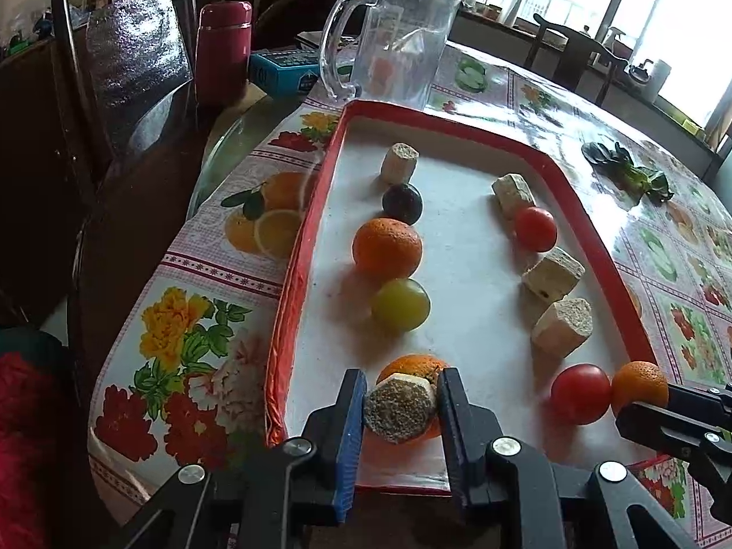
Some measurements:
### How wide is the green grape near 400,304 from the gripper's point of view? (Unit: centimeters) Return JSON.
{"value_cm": 2.6}

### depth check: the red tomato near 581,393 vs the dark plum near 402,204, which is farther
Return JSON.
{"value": "dark plum"}

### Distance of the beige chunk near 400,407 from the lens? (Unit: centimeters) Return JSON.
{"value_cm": 11.2}

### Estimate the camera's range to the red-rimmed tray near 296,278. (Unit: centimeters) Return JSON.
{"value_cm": 14.8}

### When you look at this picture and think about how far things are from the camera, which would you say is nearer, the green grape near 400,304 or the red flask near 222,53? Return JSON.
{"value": "green grape"}

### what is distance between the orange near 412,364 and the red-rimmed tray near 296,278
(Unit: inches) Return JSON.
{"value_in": 2.4}

